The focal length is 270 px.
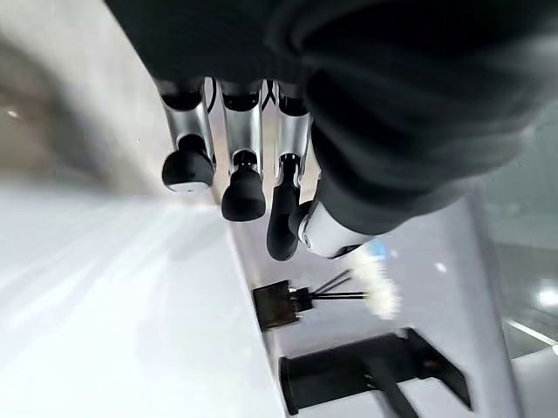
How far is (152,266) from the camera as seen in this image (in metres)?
0.146

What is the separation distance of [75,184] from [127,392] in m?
0.098

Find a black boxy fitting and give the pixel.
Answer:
(367, 375)

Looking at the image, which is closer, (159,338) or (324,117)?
(324,117)

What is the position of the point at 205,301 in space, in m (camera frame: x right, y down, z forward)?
(-0.060, 0.058, 0.208)

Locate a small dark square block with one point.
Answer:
(276,305)

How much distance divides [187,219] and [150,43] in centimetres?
14.3

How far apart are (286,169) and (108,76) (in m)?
0.094

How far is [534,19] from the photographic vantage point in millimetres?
38

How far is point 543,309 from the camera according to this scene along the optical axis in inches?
13.90

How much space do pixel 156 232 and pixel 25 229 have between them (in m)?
0.072

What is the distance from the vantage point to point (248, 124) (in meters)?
0.134

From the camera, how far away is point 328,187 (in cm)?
7.7

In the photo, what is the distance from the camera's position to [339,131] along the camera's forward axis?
0.062m

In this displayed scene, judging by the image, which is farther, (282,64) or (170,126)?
(170,126)

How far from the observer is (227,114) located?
12.8 cm

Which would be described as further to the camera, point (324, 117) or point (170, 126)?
point (170, 126)

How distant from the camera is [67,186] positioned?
9.7 cm

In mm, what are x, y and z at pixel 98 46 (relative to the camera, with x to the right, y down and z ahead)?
(-85, -81, 123)
